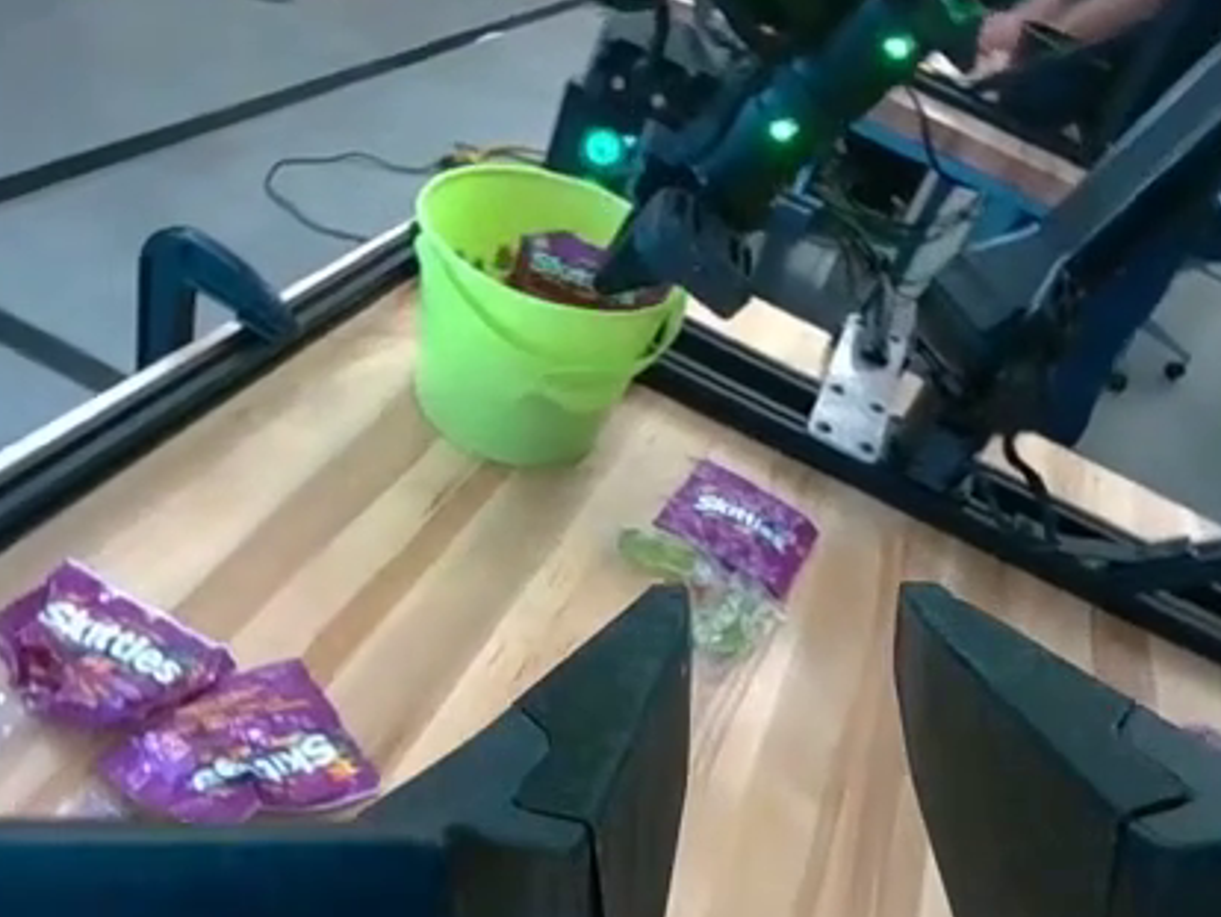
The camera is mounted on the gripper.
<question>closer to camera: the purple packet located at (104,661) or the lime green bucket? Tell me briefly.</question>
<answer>The purple packet, I think.</answer>
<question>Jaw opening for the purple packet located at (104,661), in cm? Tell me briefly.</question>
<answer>Probably around 7.3 cm.</answer>
